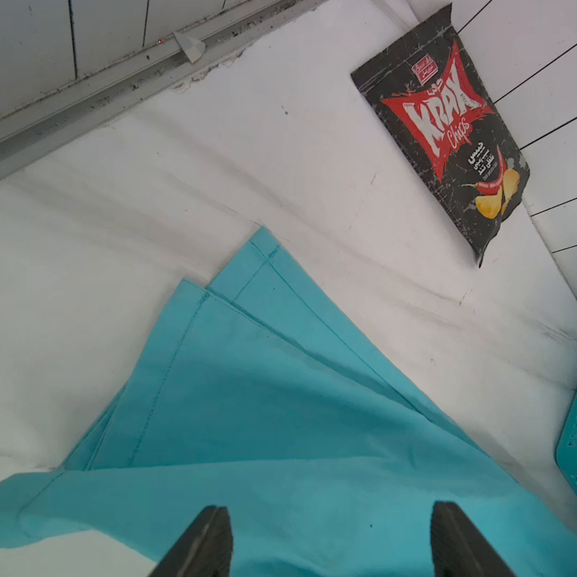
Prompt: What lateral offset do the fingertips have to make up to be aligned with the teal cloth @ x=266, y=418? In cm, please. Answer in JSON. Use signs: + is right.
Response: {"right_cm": -3.0}

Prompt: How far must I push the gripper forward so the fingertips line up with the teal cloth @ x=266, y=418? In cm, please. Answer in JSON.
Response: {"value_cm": 11.2}

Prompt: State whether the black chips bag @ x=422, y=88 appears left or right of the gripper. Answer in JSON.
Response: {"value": "right"}

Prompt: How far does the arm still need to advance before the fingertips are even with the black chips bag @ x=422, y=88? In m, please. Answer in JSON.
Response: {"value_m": 0.329}

